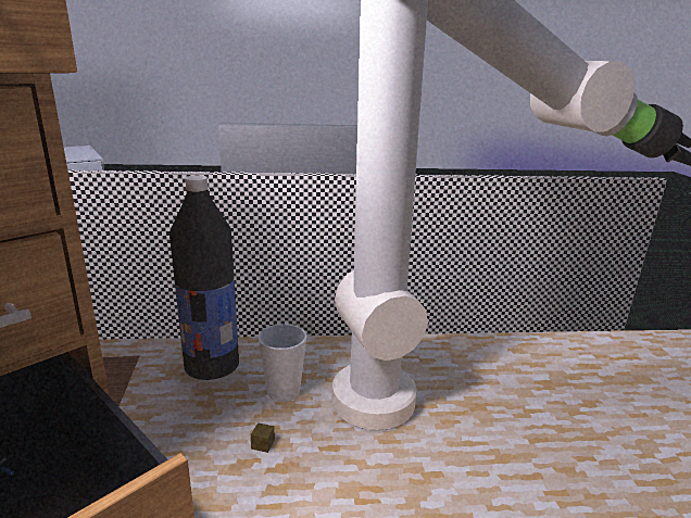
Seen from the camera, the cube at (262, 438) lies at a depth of twenty-five inches.
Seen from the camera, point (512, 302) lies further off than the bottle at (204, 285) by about twenty-three inches.
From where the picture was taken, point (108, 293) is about forty-seven inches away.
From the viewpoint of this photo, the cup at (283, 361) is twenty-seven inches away.
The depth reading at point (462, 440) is twenty-six inches.
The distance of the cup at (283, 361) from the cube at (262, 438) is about four inches.
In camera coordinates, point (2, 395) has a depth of twenty-three inches.
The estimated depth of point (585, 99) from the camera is twenty-six inches.
